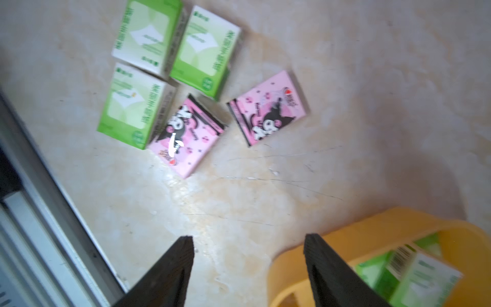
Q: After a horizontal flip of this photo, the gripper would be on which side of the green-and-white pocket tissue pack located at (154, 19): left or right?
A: left
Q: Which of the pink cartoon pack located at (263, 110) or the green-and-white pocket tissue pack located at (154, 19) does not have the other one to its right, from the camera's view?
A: the pink cartoon pack
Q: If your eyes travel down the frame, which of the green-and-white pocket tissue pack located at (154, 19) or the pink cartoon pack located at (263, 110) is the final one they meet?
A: the pink cartoon pack
